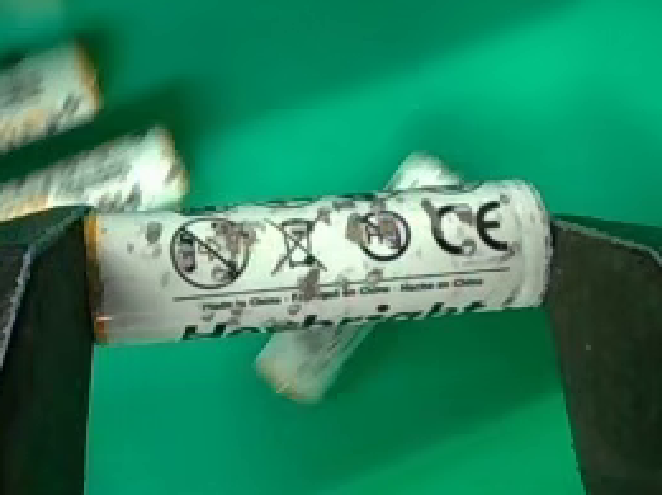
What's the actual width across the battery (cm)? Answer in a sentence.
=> The true width of the battery is 1.3 cm.
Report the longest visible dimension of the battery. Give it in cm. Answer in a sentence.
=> Along its longest axis, the battery measures 5.0 cm.
